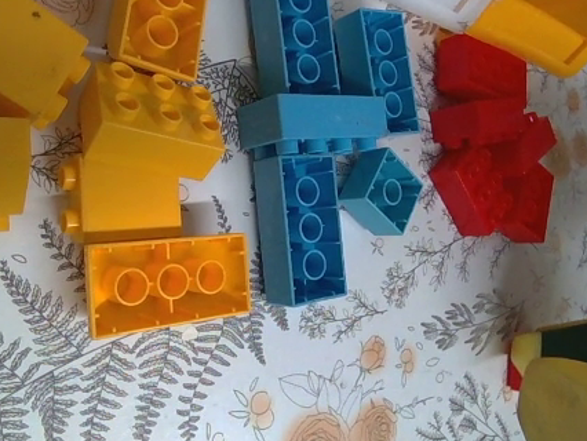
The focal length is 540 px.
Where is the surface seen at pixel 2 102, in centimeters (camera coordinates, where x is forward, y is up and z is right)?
(15.6, 3.6, -9.0)

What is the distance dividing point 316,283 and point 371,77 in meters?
0.102

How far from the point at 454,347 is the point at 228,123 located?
19.4cm

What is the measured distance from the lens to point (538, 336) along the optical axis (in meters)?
0.328

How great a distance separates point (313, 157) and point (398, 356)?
12.8 cm

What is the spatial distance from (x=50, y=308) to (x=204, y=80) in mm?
113

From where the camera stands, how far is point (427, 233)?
32.0 centimetres

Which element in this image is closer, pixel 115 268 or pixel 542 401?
pixel 542 401

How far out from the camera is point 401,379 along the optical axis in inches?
11.85

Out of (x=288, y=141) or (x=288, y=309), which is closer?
(x=288, y=141)

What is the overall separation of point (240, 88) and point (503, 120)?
0.541ft

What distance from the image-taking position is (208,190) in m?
0.230

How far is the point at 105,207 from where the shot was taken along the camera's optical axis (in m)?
0.184

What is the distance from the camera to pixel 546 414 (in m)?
0.093

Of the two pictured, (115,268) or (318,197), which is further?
(318,197)

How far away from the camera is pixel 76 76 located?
17.0cm

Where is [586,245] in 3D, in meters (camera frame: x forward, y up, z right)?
(0.439, -0.019, 0.227)

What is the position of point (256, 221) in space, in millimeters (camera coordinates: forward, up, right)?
(245, 0, -17)

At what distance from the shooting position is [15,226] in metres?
0.180

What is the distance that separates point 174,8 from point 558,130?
0.334m

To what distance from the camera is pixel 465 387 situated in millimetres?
335

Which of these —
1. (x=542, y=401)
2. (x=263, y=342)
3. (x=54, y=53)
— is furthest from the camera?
(x=263, y=342)

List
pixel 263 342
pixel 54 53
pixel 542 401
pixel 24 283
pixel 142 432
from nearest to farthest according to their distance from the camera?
1. pixel 542 401
2. pixel 54 53
3. pixel 24 283
4. pixel 142 432
5. pixel 263 342
